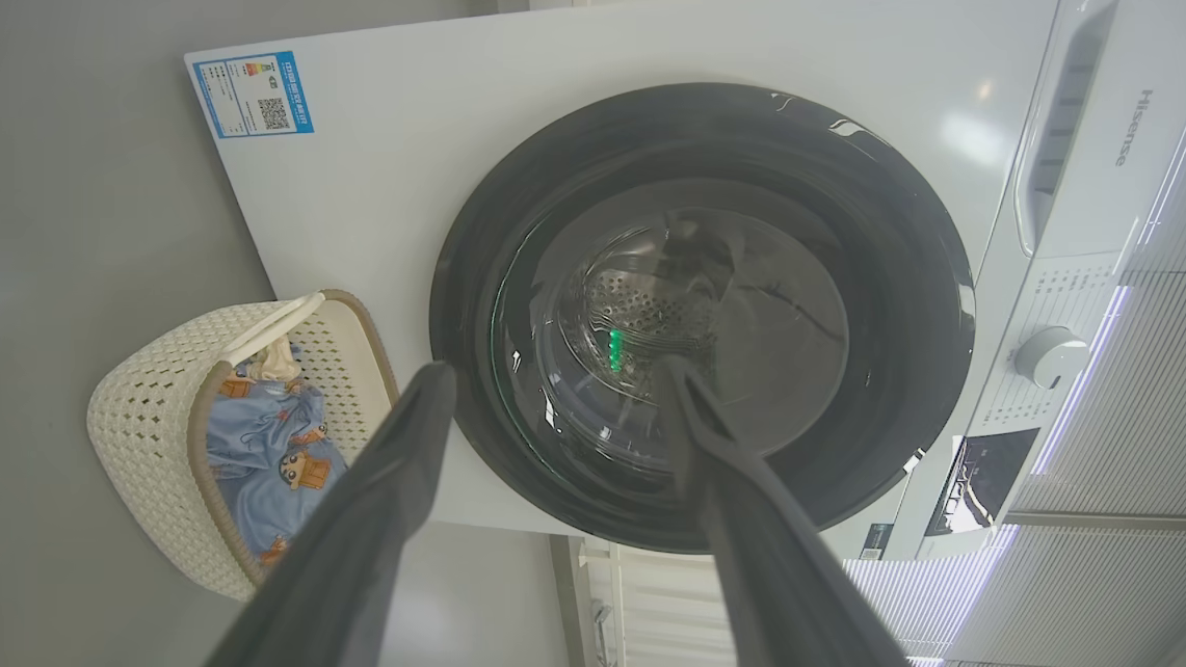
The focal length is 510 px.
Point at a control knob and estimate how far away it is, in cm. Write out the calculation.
Pixel: (1048, 354)
Endpoints: (1029, 379), (1074, 335)
Apparent span = sqrt((1074 - 1029)^2 + (379 - 335)^2) = 63 px
Real span ≈ 5.3 cm
Depth = focal length * real span / apparent span = 510 * 5.3 / 63 = 42.9 cm
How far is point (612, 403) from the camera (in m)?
0.59
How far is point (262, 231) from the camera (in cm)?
51.8
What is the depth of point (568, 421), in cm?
57.1
